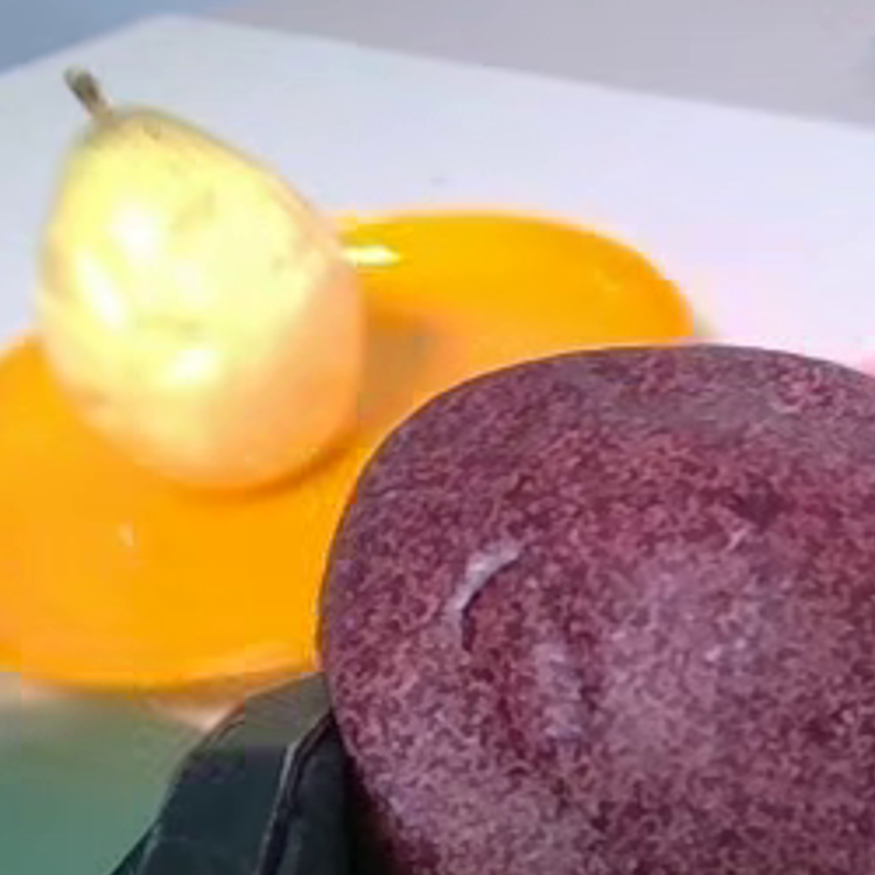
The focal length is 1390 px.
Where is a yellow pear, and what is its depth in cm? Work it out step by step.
Location: (197, 285)
Edge pixels: (176, 478), (227, 150)
Size in the image = √((227 - 176)² + (478 - 150)²) = 332 px
Actual size ≈ 7.3 cm
Depth = focal length × actual size / size in the image = 1390 × 7.3 / 332 = 30.6 cm
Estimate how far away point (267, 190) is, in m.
0.301
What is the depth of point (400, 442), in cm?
9.5
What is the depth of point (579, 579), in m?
0.078
